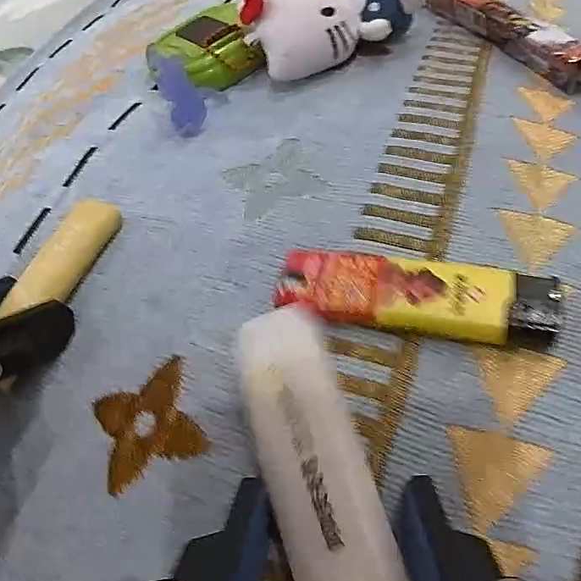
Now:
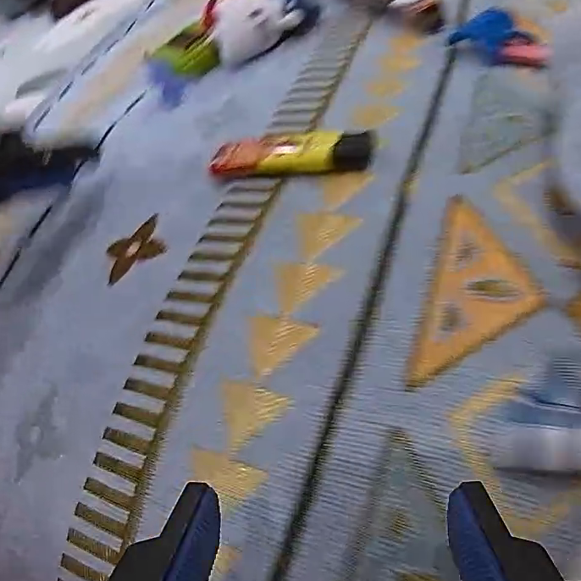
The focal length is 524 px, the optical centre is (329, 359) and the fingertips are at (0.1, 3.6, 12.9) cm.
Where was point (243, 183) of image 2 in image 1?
[342, 337]
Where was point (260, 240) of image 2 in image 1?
[400, 471]
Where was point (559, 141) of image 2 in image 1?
out of view
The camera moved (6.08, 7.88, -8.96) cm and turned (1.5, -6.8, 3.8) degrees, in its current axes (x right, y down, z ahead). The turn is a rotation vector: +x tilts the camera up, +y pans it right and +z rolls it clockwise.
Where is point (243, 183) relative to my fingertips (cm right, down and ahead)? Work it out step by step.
In image 1: (342, 337)
Lens distortion: small
With the camera's turn undone = (342, 337) rotated by (-1.5, 6.8, -3.8) degrees = (404, 348)
Shift in y = 348 − 183 = 165 px
Pixels from centre = 348 − 359 = -11 px
Depth = (focal length × move down − pixels from centre × move ahead) ÷ shift = (524 × 7.88 − (-11) × (-8.96)) ÷ 165 = (4129.12 − 98.56) ÷ 165 = 4030.56 ÷ 165 = 24.4 cm
Right of the camera ≈ -4.2 cm
Down from the camera ≈ -8.6 cm
Offset = (right, down, depth) − fingertips = (-4.2, -8.6, 24.4) − (0.1, 3.6, 12.9) = (-4.3, -12.2, 11.5) cm
If I closed now, would that point be between the fingertips? no
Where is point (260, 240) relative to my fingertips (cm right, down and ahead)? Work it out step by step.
In image 1: (400, 471)
Lens distortion: small
With the camera's turn undone = (400, 471) rotated by (-1.5, 6.8, -3.8) degrees = (473, 481)
Shift in y = 481 − 240 = 241 px
Pixels from centre = 481 − 359 = 122 px
Depth = (focal length × move down − pixels from centre × move ahead) ÷ shift = (524 × 7.88 − 122 × (-8.96)) ÷ 241 = (4129.12 − (-1093.12)) ÷ 241 = 5222.24 ÷ 241 = 21.7 cm
Right of the camera = (x − centre x) × depth ÷ focal length = (260 − 329) × 21.7 ÷ 524 = -2.9 cm
Down from the camera = (y − centre y) × depth ÷ focal length = (240 − 359) × 21.7 ÷ 524 = -4.9 cm
Offset = (right, down, depth) − fingertips = (-2.9, -4.9, 21.7) − (0.1, 3.6, 12.9) = (-3.0, -8.5, 8.8) cm
If I closed now, would that point be between the fingertips? no
